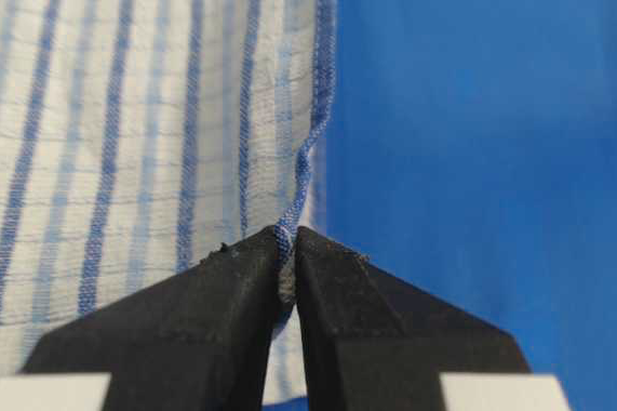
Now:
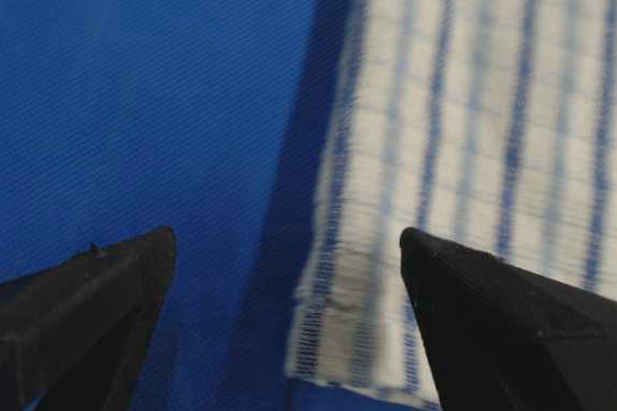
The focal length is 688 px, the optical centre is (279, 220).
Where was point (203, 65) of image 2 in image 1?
out of view
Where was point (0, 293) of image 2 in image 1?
on the gripper
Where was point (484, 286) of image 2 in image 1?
on the gripper
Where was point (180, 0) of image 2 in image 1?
out of view
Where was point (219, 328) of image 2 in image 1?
out of view
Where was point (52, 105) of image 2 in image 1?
out of view
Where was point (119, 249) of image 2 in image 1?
on the gripper
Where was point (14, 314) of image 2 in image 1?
on the gripper
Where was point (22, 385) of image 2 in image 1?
on the gripper
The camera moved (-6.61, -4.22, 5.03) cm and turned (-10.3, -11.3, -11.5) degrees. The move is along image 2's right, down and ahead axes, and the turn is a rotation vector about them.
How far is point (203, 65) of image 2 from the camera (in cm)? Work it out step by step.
Same point in image 1: out of view, so can't triangulate
Estimated depth ≈ 18.9 cm
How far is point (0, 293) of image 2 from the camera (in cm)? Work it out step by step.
Same point in image 1: it moves with the camera, so can't triangulate
Estimated depth ≈ 11.3 cm
